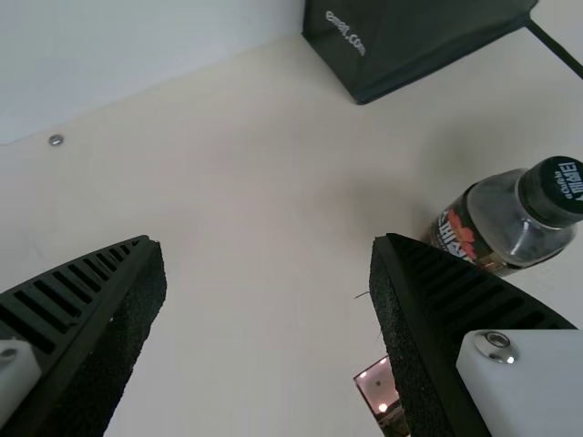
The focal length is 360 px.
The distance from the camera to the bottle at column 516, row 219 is 22 cm.
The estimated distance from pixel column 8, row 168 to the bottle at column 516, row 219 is 46 cm.
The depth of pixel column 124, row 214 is 35 cm.
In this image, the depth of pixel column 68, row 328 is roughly 8 cm.
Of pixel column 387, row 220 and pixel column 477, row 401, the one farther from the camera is pixel column 387, row 220.
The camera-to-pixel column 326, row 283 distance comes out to 34 cm.
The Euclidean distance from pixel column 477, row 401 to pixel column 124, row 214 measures 35 cm.
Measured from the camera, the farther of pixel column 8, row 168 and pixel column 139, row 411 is pixel column 8, row 168.
